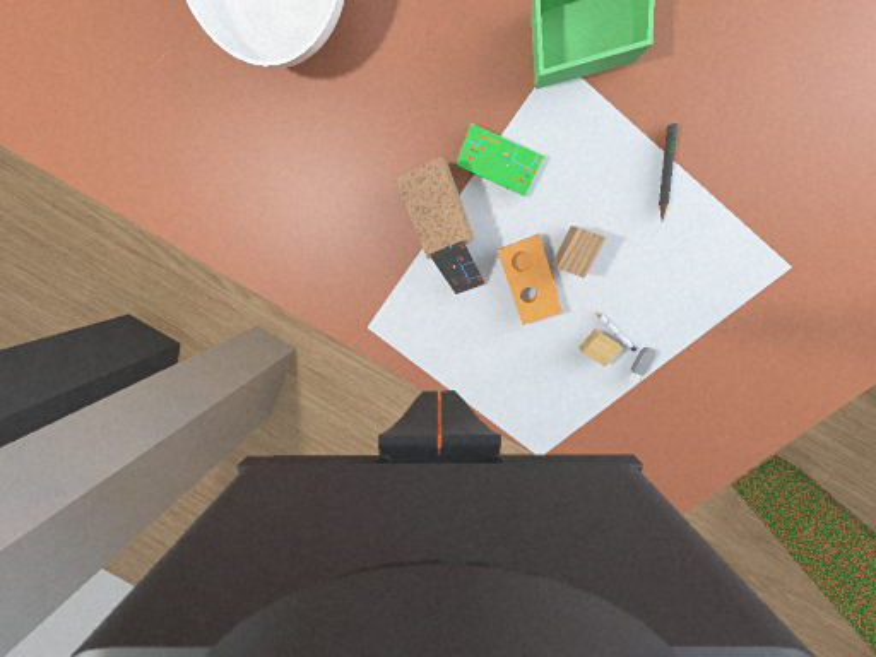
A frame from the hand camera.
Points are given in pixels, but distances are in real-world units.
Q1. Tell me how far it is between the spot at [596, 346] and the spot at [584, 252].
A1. 0.143 metres

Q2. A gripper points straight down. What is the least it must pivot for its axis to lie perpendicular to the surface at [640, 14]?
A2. 88 degrees

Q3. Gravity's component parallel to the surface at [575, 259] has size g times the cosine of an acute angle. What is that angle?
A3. 89 degrees

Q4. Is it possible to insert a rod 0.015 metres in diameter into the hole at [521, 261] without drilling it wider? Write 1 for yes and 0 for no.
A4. 1

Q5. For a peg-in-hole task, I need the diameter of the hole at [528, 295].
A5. 0.024 metres

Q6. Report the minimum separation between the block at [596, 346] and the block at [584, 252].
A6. 0.090 metres

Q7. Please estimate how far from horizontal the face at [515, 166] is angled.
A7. 0 degrees

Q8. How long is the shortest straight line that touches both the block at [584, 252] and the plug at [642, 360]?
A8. 0.151 metres

